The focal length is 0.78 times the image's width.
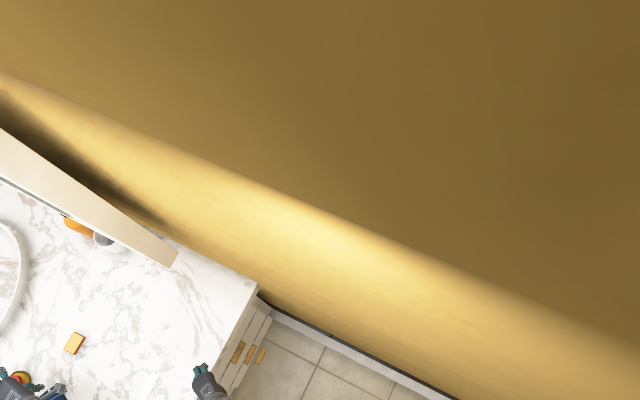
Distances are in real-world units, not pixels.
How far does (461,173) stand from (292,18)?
0.373ft

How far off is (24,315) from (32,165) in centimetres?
111.8

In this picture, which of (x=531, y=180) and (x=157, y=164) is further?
(x=157, y=164)

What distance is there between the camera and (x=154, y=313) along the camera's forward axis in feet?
5.258

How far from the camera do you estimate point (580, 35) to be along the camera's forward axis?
5.56 inches

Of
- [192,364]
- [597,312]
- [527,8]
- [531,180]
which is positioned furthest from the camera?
[192,364]

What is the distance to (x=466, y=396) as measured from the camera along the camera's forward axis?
6.085 ft

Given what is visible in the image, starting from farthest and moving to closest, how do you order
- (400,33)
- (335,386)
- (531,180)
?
(335,386)
(531,180)
(400,33)

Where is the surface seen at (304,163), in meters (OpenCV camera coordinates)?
(-0.011, -0.025, 0.350)

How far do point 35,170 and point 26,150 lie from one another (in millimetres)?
42

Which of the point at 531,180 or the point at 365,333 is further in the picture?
the point at 365,333

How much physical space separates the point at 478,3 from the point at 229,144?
0.891 feet

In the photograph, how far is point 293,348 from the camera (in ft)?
7.846

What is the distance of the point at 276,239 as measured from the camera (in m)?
0.690

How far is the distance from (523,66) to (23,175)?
0.756 m

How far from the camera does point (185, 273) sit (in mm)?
1639

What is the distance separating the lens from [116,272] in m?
1.654

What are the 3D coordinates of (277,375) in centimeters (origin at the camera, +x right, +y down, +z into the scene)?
(-20.0, 82.5, 235.6)

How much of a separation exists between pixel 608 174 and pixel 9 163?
29.25 inches

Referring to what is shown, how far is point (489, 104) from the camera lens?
190 millimetres

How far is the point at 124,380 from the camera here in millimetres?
1542

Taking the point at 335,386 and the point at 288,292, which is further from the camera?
the point at 335,386

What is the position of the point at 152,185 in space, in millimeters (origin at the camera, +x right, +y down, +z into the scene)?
(-259, -22, 776)
